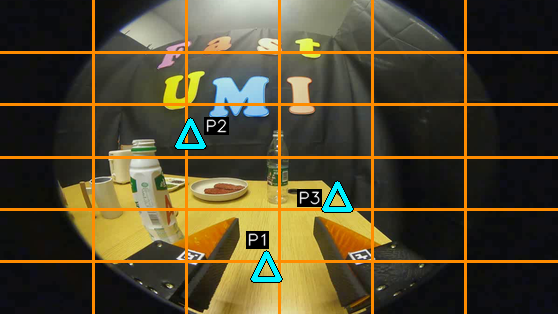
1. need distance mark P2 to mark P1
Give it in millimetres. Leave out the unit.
961
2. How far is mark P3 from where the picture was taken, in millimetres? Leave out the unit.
459
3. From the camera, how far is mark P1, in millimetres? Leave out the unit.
165
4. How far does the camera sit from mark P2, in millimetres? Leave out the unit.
866
